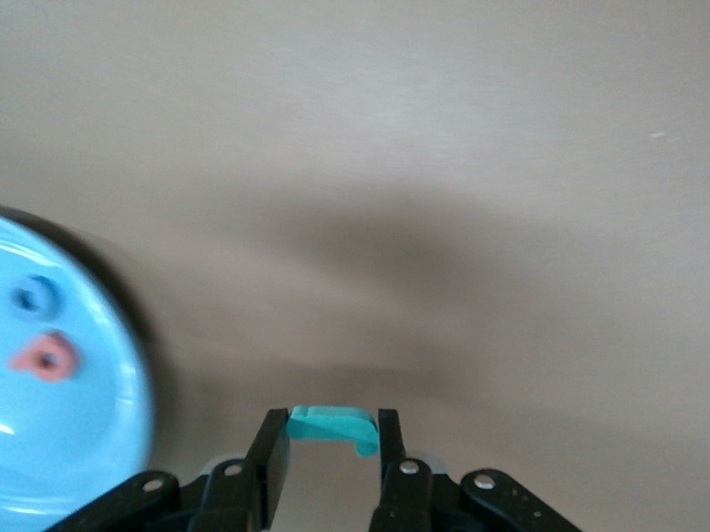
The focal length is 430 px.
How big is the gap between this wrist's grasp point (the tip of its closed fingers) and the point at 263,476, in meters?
0.045

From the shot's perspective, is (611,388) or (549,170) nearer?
(549,170)

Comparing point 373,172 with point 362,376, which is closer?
point 373,172

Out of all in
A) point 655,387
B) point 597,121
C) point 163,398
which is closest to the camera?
point 597,121

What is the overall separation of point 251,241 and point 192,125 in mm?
61

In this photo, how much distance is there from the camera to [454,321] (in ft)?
0.712

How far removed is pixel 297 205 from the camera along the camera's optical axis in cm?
21.0

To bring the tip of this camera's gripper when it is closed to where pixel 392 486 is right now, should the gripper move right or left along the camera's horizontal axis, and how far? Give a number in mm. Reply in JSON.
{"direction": "right", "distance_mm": 19}

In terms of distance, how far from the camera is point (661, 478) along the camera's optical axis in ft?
0.747

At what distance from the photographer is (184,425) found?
0.244 meters

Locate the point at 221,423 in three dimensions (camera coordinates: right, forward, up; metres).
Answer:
(-0.078, 0.242, -0.087)

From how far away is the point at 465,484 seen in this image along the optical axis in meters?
0.108

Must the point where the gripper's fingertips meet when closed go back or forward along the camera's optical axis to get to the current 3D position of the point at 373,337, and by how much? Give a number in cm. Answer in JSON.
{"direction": "forward", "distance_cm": 5.9}

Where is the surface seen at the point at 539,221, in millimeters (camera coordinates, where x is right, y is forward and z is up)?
(85, 202, 23)

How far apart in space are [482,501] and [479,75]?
6.61 inches

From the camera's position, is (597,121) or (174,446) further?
(174,446)

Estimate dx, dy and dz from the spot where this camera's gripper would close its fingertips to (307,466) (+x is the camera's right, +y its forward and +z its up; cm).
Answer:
(-1.9, 8.0, -4.9)

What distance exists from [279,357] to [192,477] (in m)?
0.097

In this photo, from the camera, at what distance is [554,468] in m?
0.232

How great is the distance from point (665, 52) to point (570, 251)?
9.1 centimetres

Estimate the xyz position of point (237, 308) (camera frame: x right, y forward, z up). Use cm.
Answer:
(-6.3, 22.5, -2.0)

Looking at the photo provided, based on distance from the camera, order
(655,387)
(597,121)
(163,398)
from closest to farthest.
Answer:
(597,121) < (655,387) < (163,398)

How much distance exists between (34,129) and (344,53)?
0.519 feet

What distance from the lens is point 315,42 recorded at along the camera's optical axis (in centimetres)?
19.2

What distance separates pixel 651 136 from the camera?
18.9cm

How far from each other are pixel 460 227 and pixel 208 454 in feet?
0.627

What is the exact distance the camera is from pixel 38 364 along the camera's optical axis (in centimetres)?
23.2
